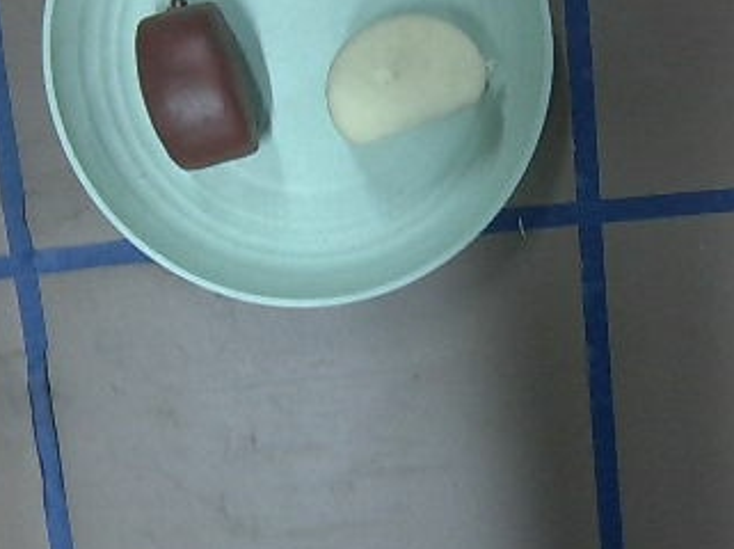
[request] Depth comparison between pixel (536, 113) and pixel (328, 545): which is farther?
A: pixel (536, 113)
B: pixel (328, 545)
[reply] B
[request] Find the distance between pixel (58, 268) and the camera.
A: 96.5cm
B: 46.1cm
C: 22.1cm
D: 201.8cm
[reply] B
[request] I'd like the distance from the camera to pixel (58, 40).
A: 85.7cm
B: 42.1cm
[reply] B
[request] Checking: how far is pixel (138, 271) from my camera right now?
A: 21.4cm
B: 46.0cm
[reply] B
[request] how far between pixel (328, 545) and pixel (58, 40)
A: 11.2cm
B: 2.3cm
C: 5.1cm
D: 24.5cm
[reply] D
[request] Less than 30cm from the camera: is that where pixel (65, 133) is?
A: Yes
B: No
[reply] B
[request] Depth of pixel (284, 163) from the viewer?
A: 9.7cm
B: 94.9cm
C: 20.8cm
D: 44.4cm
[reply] D
